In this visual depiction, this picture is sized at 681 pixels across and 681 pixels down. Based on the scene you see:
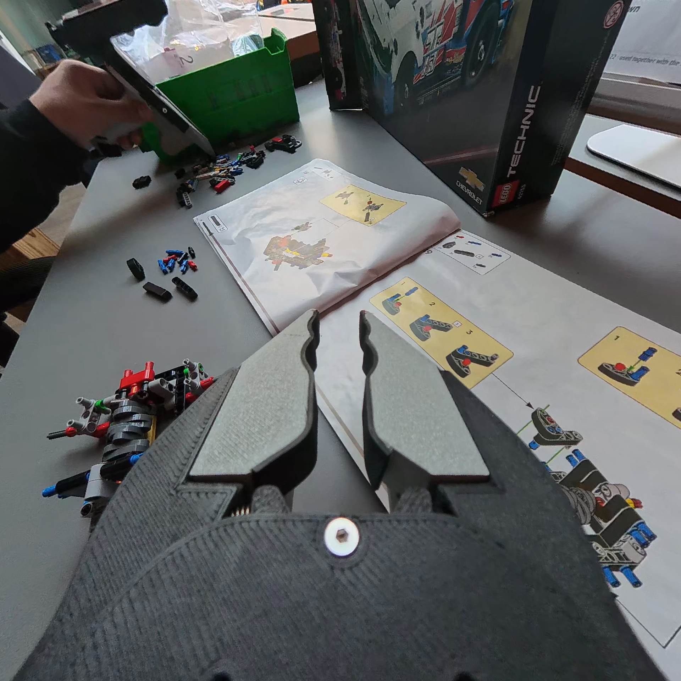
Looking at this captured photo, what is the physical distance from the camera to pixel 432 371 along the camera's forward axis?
9.4cm

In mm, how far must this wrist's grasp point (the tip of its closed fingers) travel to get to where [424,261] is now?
123

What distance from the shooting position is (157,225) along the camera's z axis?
388 mm

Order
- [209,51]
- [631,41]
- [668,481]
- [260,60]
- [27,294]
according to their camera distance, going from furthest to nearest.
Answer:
[209,51] > [260,60] > [27,294] > [631,41] > [668,481]

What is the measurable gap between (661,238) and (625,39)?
14.5cm

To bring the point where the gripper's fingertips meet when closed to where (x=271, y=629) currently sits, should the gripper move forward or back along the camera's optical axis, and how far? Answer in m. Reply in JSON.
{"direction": "back", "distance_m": 0.113}

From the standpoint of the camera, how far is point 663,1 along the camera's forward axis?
19.0 cm

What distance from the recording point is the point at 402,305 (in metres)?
0.217

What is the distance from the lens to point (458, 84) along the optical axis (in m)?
0.247

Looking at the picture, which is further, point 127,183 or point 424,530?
point 127,183

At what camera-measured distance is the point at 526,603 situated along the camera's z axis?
0.140 ft

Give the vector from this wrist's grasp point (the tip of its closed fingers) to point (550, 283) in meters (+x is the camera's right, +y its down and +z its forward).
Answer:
(0.150, -0.026, 0.050)

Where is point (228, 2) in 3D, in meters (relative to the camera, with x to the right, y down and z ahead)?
(-0.210, -0.635, 0.537)

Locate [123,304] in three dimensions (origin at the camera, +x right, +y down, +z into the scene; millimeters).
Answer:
(-225, -37, 297)

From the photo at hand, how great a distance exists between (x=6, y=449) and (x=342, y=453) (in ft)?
0.853

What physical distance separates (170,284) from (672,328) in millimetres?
403

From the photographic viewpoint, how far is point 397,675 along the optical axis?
1.44 inches

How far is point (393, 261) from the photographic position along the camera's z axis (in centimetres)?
23.9

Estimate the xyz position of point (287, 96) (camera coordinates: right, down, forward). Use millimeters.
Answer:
(-90, -417, 488)

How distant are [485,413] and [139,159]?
30.17 inches

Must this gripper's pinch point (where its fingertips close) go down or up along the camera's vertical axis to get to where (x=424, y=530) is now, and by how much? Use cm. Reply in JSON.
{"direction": "down", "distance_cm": 4.8}

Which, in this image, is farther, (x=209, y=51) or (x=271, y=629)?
(x=209, y=51)

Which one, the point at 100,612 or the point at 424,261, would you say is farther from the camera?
the point at 424,261

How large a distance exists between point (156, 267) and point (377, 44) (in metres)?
0.393

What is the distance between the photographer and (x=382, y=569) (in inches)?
1.80

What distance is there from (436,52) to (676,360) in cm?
31.1

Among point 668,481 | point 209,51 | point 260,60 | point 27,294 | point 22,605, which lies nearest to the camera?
point 668,481
